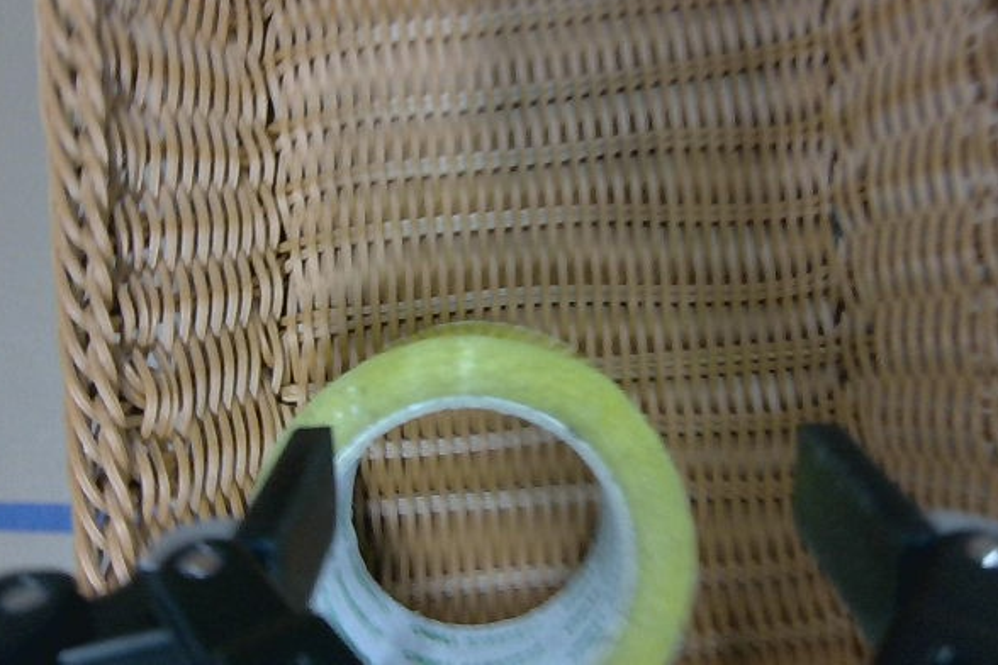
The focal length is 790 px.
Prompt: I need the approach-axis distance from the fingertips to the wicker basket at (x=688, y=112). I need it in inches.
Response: 4.1

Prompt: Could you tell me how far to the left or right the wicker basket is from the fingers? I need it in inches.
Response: 1.7 to the right

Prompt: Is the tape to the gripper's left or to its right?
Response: right

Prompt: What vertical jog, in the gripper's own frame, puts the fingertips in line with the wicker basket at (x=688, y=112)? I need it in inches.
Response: 2.5 up

